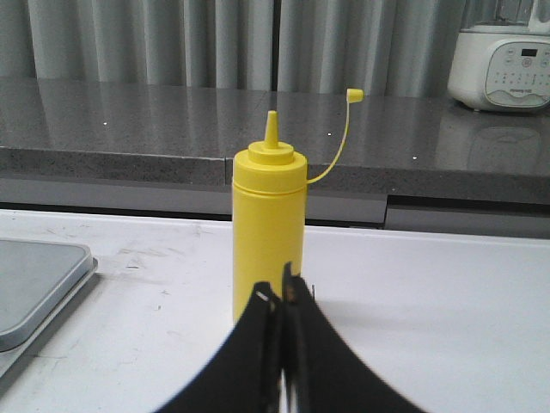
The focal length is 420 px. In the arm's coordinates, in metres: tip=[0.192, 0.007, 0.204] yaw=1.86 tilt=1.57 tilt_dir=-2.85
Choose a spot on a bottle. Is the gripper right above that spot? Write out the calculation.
Bottle: pixel (269, 226)
Spot straight below the gripper: below the image
Offset right in the image ~ -0.008 m
Offset up in the image ~ 0.208 m
Image right, in the arm's axes = (cos(yaw), sin(yaw)) = (cos(1.86), sin(1.86)) = (-0.285, 0.958)
Image up, in the arm's axes = (-sin(yaw), cos(yaw)) = (-0.958, -0.285)
Move = offset right * image right + offset up * image up = -0.008 * (-0.285, 0.958) + 0.208 * (-0.958, -0.285) = (-0.197, -0.067) m
Target = tip + move = (0.192, 0.007) + (-0.197, -0.067) = (-0.005, -0.060) m
Distance to move = sqrt((-0.197)**2 + (-0.067)**2) = 0.208 m
Lined up (within 0.02 m)? 0.208 >= 0.02, so no
